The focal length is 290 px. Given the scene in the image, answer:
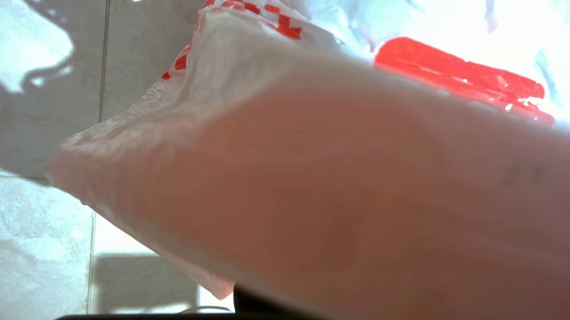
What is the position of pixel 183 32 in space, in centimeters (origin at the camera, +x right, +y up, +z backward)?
(-11.0, 14.0, -31.3)

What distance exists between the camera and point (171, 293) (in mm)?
441

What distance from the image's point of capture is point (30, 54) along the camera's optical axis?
276 millimetres

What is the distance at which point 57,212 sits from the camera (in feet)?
1.114

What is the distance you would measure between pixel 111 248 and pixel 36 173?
5.00 inches

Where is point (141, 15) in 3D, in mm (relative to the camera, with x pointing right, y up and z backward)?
(-146, 149, -294)

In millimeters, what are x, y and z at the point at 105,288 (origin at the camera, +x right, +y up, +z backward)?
(-247, -173, -399)

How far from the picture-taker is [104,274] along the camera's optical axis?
390 mm

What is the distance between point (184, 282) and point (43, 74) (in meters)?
0.320

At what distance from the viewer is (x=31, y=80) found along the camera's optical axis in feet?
0.933

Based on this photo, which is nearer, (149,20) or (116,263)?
(149,20)

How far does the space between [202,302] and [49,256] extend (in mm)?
222

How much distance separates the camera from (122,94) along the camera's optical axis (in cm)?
31.7

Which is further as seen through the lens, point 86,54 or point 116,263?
point 116,263

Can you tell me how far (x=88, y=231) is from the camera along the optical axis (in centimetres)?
36.1

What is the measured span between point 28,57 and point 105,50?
0.065 m

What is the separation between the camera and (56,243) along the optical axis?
353 mm

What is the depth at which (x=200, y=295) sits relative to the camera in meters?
0.459

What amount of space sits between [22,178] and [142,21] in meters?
0.214

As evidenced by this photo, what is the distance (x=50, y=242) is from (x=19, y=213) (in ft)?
0.158
